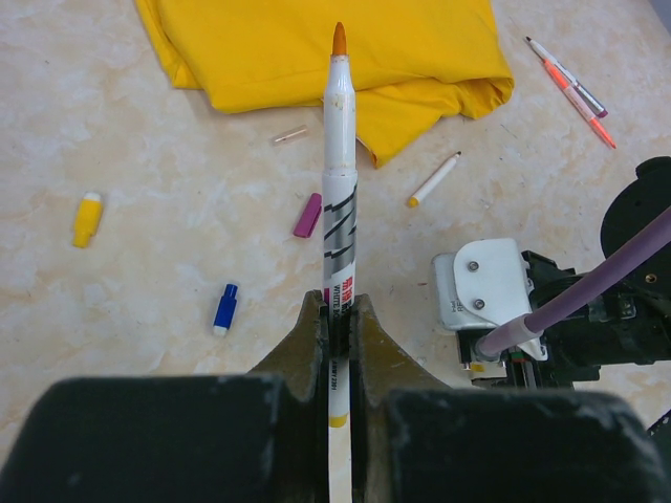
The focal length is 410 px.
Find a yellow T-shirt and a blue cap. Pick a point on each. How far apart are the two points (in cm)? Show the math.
Yellow T-shirt: at (427, 60), depth ≈ 36.5 cm
Blue cap: at (226, 304), depth ≈ 30.4 cm
Offset across the image ≈ 26.6 cm
Depth offset = 36.5 − 30.4 = 6.1 cm
Total distance = √(offset across the image² + depth offset²) = √(26.6² + 6.1²) = 27.3 cm
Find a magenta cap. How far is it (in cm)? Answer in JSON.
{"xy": [306, 224], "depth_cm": 34.3}
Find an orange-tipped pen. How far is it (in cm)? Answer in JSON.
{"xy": [341, 49], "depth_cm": 9.9}
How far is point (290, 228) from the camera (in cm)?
34.7
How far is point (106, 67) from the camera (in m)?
0.34
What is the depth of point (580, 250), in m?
0.43
